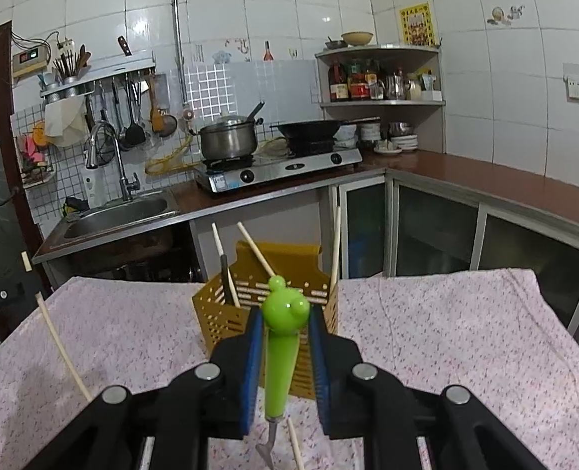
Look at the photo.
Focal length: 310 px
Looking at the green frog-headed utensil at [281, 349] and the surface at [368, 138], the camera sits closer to the green frog-headed utensil at [281, 349].
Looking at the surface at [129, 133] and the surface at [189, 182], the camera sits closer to the surface at [129, 133].
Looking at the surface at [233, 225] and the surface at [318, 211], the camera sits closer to the surface at [233, 225].
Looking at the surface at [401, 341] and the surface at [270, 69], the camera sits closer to the surface at [401, 341].
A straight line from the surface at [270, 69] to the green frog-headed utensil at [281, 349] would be 1.75 m long.
